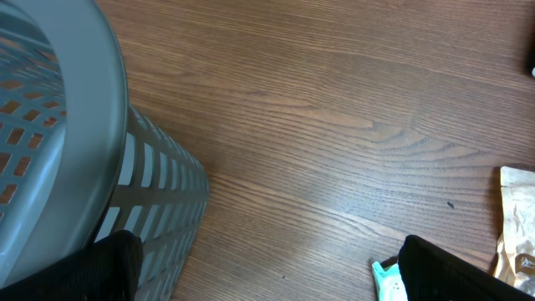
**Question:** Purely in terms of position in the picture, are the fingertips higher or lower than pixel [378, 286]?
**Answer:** Higher

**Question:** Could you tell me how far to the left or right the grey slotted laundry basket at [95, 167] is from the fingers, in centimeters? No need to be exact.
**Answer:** Left: 5 centimeters

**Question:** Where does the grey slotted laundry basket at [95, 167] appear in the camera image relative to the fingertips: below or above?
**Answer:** Above

